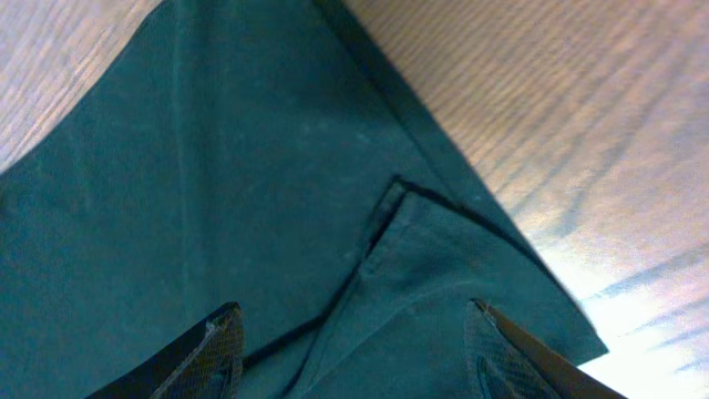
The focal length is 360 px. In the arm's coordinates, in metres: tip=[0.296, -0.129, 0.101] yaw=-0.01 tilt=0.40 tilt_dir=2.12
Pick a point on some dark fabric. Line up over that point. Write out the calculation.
Dark fabric: at (191, 200)
Spot straight below the gripper: (395, 241)
Error right in the image ≈ -0.132 m
Error up in the image ≈ 0.020 m
Image right, in the arm's axes = (cos(yaw), sin(yaw)) = (cos(-0.01), sin(-0.01)) = (1.000, -0.010)
Image up, in the arm's axes = (-sin(yaw), cos(yaw)) = (0.010, 1.000)
Move = error right × image right + error up × image up = -0.132 × (1.000, -0.010) + 0.020 × (0.010, 1.000) = (-0.132, 0.021) m
New position = tip + move = (0.296, -0.129) + (-0.132, 0.021) = (0.164, -0.108) m
Distance to move = √((-0.132)² + 0.021²) = 0.134 m
Lined up to begin with (within 0.02 m)? 0.134 ≥ 0.02, so no
